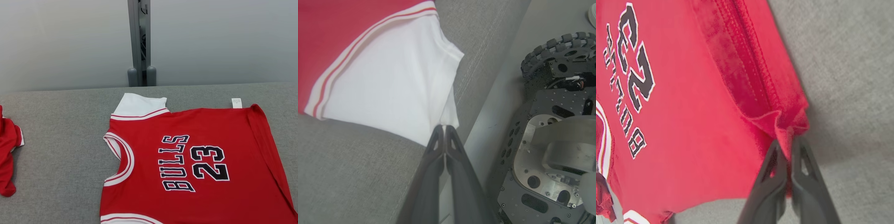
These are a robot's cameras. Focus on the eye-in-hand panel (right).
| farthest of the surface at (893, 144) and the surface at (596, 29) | surface at (596, 29) |
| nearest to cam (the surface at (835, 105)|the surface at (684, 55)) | surface at (835, 105) |
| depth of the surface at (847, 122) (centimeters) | 9 |
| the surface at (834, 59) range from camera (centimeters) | 9 |
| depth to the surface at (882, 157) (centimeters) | 8 |
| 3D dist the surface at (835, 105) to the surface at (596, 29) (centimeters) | 33 |
